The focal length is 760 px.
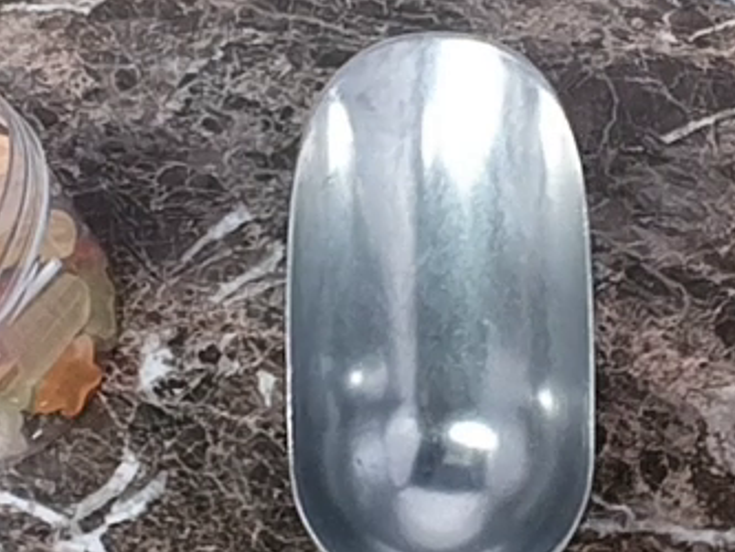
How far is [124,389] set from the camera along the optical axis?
0.188 meters

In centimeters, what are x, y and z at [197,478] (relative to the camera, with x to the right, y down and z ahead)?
(-4.2, 4.9, 17.7)

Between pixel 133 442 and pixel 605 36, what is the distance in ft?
0.627

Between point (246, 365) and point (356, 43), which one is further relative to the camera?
point (356, 43)

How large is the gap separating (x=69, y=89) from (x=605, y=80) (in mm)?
177

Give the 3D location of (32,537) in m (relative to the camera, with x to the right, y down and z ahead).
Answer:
(-0.085, 0.066, 0.171)

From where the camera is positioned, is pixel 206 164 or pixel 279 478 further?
pixel 206 164

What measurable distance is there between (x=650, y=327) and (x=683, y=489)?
0.142 ft

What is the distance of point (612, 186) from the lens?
0.207m

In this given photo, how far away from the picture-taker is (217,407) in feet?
0.606

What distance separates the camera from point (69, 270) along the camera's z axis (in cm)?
16.9

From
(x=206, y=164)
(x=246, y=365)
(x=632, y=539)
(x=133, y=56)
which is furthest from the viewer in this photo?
(x=133, y=56)

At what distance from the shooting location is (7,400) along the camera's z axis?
162 mm

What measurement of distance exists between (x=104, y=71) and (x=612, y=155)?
16.7cm

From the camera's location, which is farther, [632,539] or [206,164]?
[206,164]

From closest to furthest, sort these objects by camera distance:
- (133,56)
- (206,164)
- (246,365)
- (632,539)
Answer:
(632,539)
(246,365)
(206,164)
(133,56)

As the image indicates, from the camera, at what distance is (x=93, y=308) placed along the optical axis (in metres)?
0.181

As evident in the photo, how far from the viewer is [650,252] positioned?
7.74 inches

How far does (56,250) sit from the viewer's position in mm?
164

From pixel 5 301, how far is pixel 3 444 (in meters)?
0.048

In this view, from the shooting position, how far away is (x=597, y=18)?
0.781ft

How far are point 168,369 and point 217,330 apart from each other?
0.054 feet

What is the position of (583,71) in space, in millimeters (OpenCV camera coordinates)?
(68, -65, 228)
